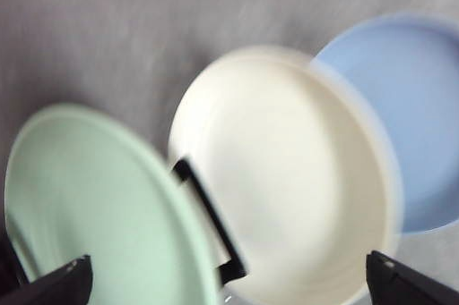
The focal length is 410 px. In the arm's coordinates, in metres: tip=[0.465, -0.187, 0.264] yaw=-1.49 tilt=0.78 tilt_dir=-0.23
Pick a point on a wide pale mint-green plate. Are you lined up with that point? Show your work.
Wide pale mint-green plate: pixel (90, 190)
Spot straight below the gripper: (175, 300)
Offset right in the image ~ -0.054 m
Offset up in the image ~ 0.070 m
Image right, in the arm's axes = (cos(yaw), sin(yaw)) = (cos(-1.49), sin(-1.49)) = (0.081, -0.997)
Image up, in the arm's axes = (-sin(yaw), cos(yaw)) = (0.997, 0.081)
Move = offset right * image right + offset up * image up = -0.054 * (0.081, -0.997) + 0.070 * (0.997, 0.081) = (0.065, 0.060) m
Target = tip + move = (0.465, -0.187) + (0.065, 0.060) = (0.530, -0.127) m
Length of the move = sqrt(0.065**2 + 0.060**2) = 0.088 m
Lined up (within 0.02 m)? 0.088 >= 0.02, so no
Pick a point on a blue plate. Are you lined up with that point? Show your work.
Blue plate: pixel (434, 85)
Spot straight below the gripper: (175, 300)
Offset right in the image ~ 0.222 m
Offset up in the image ~ 0.190 m
Image right, in the arm's axes = (cos(yaw), sin(yaw)) = (cos(-1.49), sin(-1.49)) = (0.081, -0.997)
Image up, in the arm's axes = (-sin(yaw), cos(yaw)) = (0.997, 0.081)
Move = offset right * image right + offset up * image up = 0.222 * (0.081, -0.997) + 0.190 * (0.997, 0.081) = (0.207, -0.206) m
Target = tip + move = (0.465, -0.187) + (0.207, -0.206) = (0.672, -0.393) m
Length of the move = sqrt(0.207**2 + (-0.206)**2) = 0.292 m
Lined up (within 0.02 m)? 0.292 >= 0.02, so no
